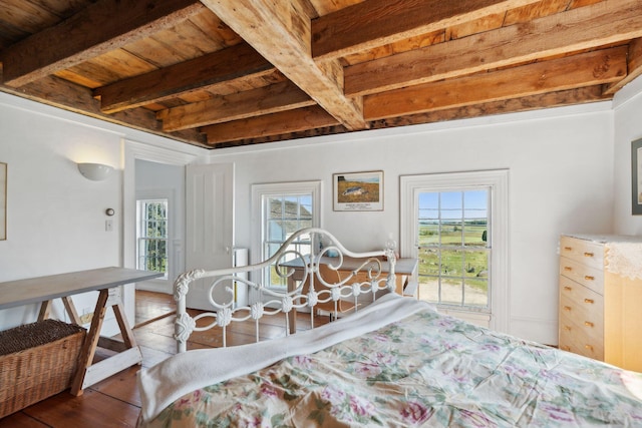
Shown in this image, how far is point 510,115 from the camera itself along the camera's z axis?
3084 millimetres

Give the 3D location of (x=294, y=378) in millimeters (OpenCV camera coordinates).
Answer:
(-97, 599, 1105)

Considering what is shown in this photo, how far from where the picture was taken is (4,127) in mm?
2480

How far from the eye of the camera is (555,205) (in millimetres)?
2959

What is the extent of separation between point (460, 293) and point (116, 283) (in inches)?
131

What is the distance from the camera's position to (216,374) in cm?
111

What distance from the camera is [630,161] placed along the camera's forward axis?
251 centimetres

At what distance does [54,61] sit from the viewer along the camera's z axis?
191 cm

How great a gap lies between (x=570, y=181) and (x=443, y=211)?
117 cm

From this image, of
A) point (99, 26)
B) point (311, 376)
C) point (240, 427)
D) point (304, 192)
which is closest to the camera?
point (240, 427)

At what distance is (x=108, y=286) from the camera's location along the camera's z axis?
2301 millimetres

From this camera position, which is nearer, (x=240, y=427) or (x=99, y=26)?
(x=240, y=427)

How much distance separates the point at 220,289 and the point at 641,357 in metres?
3.96

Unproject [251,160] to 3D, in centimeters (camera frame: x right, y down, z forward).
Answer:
(-100, -77, 437)

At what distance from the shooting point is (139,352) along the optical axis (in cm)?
267

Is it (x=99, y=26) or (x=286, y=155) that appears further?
(x=286, y=155)

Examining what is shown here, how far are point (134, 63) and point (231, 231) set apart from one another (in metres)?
2.11

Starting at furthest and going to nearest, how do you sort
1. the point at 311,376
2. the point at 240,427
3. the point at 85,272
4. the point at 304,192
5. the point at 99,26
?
the point at 304,192 → the point at 85,272 → the point at 99,26 → the point at 311,376 → the point at 240,427

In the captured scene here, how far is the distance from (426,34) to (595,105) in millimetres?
2004

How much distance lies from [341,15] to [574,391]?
2.04 meters

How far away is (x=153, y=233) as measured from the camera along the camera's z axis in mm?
5543

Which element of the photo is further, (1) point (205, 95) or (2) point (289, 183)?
(2) point (289, 183)

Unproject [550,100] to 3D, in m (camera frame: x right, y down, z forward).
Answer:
(2.20, -1.09, 2.91)
